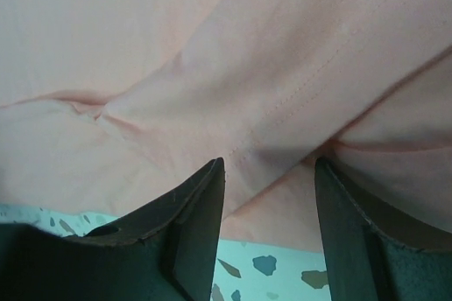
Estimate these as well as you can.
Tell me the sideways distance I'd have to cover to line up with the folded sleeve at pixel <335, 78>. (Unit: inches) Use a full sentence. To line the gripper up with the folded sleeve at pixel <335, 78>, it needs to move 1.1in to the right.
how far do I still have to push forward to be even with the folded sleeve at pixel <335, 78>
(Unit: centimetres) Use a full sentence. In the gripper's forward direction, the gap from the tips to the folded sleeve at pixel <335, 78> measures 2.3cm.
